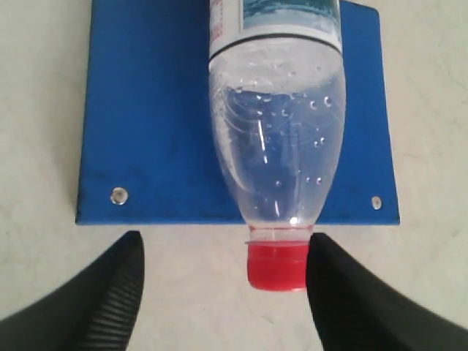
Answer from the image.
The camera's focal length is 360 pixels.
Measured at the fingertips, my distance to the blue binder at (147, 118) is nine centimetres.
